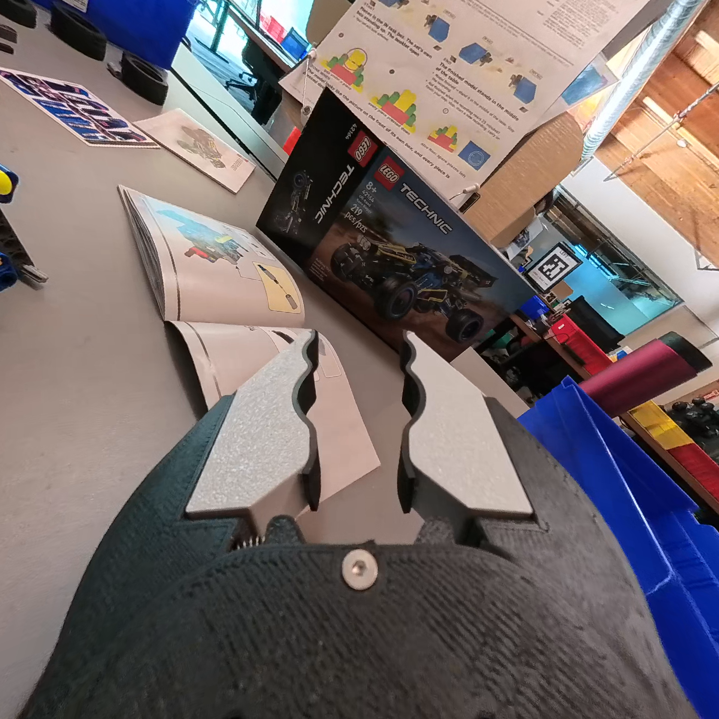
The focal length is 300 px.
Give the depth of the point at (464, 120) relative to the camera. (in inches) Answer in JSON.
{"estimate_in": 14.3}
Are the camera and the point at (586, 137) separated by more than 85 inches? Answer in JSON.
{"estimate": true}
Can you tell if the point at (11, 471) is closer to the camera than the point at (643, 74)? Answer in JSON.
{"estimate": true}
Tell me how far into the scene the point at (610, 546) sits, measured from the camera. (in inches) Answer in JSON.
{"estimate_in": 2.2}
I'd like to know which is nearer the camera: the point at (21, 335) or the point at (38, 621). Answer in JSON.
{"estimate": "point at (38, 621)"}
How far apart, point to point, are the point at (464, 120) and the point at (643, 74), in inches? Answer in JSON.
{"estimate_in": 167.9}
Could you work out the distance between the point at (38, 621) and the point at (11, 471), in inches? Answer in JSON.
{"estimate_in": 1.9}
